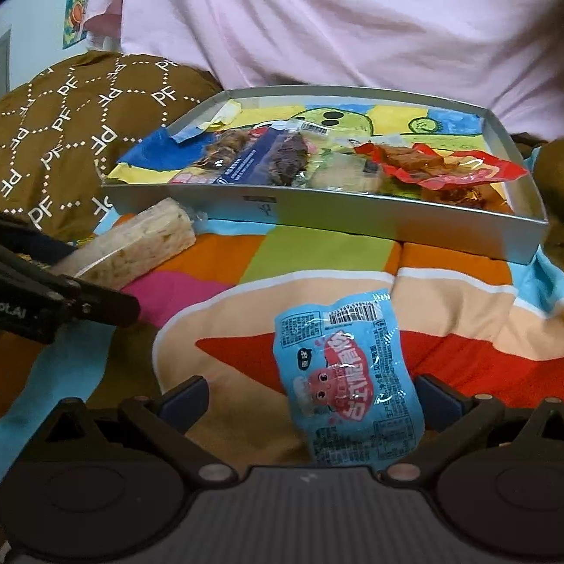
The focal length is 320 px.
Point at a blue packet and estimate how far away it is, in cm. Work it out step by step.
Pixel: (353, 385)
Opposite edges: (288, 403), (406, 369)
Span in the image = √((406 − 288)² + (403 − 369)²) = 123 px
Real span ≈ 5.8 cm
Depth = focal length × real span / span in the image = 320 × 5.8 / 123 = 15.1 cm
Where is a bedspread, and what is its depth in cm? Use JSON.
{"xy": [329, 256], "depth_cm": 19.4}
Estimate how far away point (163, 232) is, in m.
0.196
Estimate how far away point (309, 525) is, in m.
0.042
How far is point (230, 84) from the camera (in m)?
0.370
